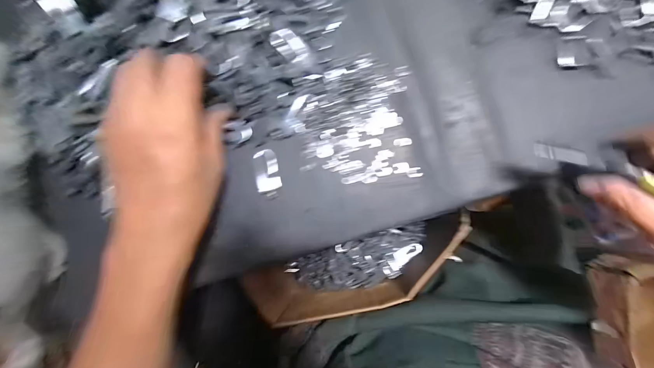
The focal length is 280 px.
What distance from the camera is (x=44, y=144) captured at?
0.249m

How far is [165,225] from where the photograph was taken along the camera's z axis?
17.0 cm

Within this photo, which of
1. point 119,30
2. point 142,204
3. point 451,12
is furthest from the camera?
point 451,12

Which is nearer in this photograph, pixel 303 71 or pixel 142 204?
pixel 142 204

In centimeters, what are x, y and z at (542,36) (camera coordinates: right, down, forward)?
(18.0, -12.3, 23.0)

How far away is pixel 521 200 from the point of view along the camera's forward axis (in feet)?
1.092

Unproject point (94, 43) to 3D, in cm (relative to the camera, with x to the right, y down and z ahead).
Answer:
(-18.8, -11.3, 22.3)

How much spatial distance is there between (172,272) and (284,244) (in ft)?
0.297

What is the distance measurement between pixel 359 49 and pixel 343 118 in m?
0.061

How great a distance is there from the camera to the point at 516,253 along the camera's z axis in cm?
32.7

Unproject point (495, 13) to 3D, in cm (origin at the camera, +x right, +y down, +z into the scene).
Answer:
(14.4, -14.6, 23.7)

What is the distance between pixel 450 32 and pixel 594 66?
11.6cm

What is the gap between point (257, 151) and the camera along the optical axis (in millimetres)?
247

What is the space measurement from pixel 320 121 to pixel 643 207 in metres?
0.228

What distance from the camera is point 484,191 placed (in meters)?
0.233

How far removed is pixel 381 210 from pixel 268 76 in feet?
0.496

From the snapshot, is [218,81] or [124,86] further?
[218,81]

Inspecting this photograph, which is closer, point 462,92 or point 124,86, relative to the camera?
point 124,86

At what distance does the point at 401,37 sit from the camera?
0.241 meters

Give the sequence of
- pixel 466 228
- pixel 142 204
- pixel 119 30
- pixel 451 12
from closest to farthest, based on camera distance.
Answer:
1. pixel 142 204
2. pixel 119 30
3. pixel 451 12
4. pixel 466 228

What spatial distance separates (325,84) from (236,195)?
0.124 meters

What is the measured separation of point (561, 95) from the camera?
0.744 feet

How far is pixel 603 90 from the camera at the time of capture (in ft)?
0.732
